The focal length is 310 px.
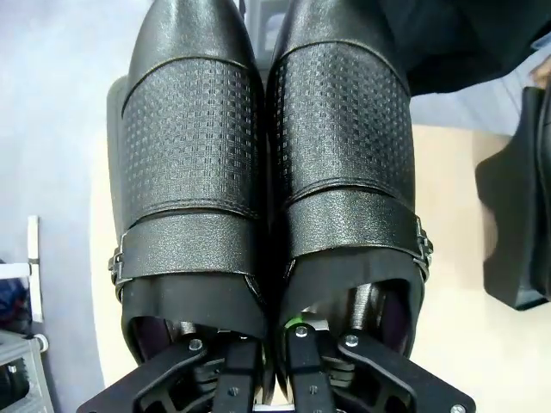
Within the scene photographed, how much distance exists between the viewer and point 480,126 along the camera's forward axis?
1.30 m

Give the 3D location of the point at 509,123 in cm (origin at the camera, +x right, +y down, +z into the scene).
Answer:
(127.8, -48.0, 131.4)

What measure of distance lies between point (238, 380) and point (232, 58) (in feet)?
0.45

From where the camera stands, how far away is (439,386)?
0.248 feet

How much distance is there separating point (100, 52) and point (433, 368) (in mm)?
1773

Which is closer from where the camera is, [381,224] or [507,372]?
[381,224]

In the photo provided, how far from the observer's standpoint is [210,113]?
0.13 metres

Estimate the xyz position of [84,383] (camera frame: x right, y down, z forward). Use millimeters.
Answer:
(-891, 806, 1110)

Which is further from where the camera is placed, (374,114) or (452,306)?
(452,306)

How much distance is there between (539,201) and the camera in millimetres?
253

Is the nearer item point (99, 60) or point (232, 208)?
point (232, 208)

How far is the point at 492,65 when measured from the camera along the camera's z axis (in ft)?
1.42

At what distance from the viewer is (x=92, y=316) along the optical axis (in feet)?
3.75

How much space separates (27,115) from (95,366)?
1.31 metres

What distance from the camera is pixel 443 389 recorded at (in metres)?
0.07

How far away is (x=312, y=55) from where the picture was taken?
0.437ft

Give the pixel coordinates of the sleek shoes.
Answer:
(271, 172)

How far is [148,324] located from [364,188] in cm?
10.7
